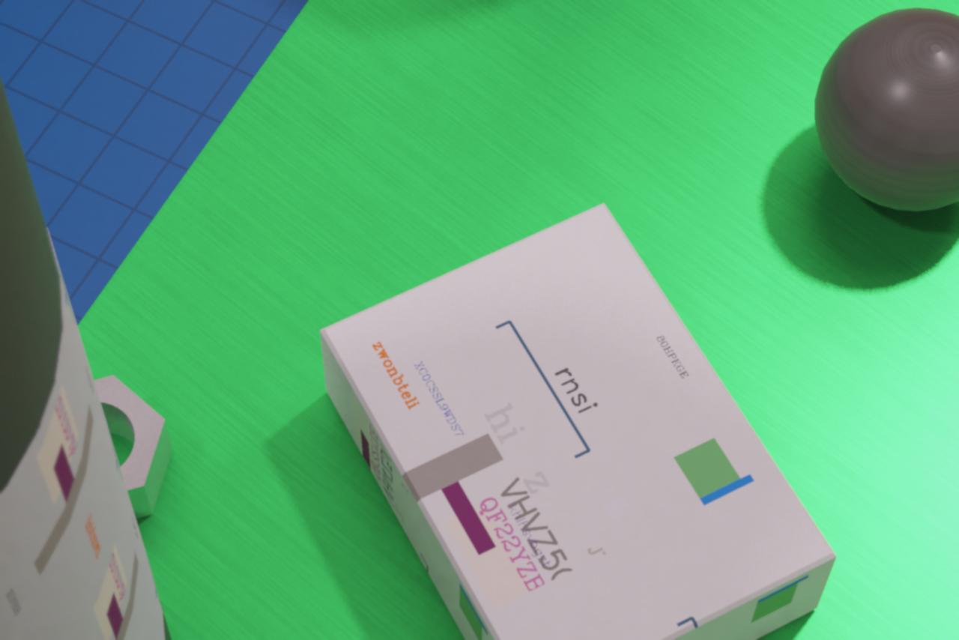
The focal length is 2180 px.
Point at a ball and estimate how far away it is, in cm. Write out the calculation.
Location: (894, 109)
Edges: (886, 13), (886, 206)
Size in pixels = 206 − 13 = 193 px
True size ≈ 4.0 cm
Depth = focal length × true size / size in pixels = 2180 × 4.0 / 193 = 45.2 cm
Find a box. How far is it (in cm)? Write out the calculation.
Location: (572, 451)
Edges: (417, 553), (722, 383)
Size in pixels = √((722 − 417)² + (553 − 383)²) = 349 px
True size ≈ 6.8 cm
Depth = focal length × true size / size in pixels = 2180 × 6.8 / 349 = 42.5 cm
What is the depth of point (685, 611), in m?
0.399
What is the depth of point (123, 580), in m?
0.333
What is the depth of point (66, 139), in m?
0.481
